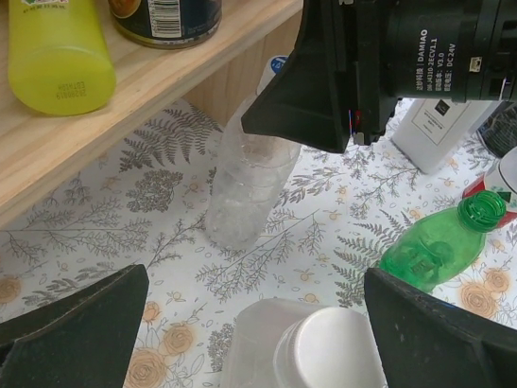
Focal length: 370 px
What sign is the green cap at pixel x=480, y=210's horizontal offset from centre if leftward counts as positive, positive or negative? negative
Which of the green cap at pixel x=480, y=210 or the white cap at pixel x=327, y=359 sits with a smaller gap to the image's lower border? the white cap
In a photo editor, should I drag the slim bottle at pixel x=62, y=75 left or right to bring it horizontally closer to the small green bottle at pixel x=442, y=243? right
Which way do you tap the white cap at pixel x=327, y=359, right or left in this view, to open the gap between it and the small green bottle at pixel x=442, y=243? left
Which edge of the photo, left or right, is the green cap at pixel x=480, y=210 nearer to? right
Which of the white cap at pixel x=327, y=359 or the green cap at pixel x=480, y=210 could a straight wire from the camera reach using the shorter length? the white cap
